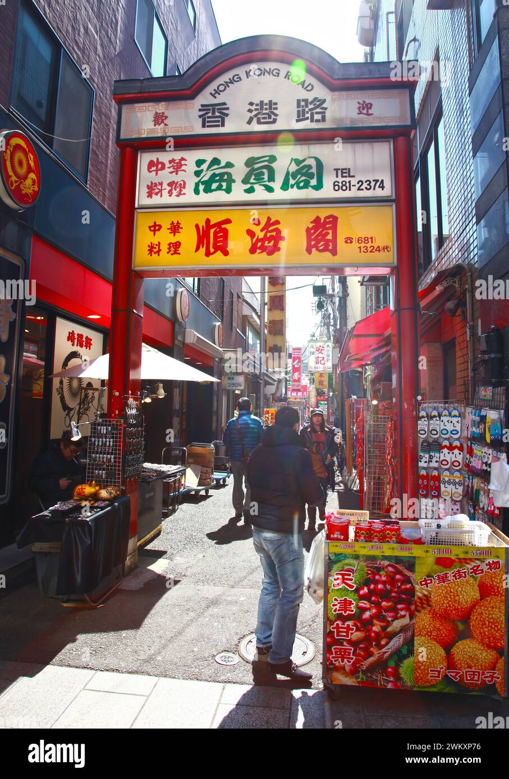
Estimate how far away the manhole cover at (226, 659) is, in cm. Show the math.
Edge pixels: (214, 658), (239, 658)
Physical span ≈ 20.9 cm
Span in the image = 239 − 214 = 25 px
Focal length ≈ 460 px
Depth = focal length × physical span / span in the image = 460 × 20.9 / 25 = 384.6 cm
